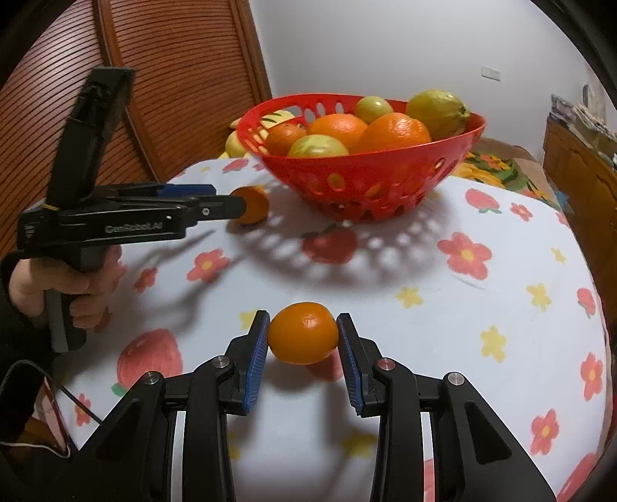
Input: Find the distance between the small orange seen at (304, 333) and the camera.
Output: 10.2 centimeters
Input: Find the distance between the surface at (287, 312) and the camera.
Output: 11.0 centimeters
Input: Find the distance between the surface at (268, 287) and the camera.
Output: 18.5 centimeters
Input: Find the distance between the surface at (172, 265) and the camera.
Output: 22.4 centimeters
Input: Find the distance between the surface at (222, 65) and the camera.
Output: 77.4 centimeters
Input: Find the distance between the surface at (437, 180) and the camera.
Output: 15.2 centimeters
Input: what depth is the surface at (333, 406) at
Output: 11.5 centimeters
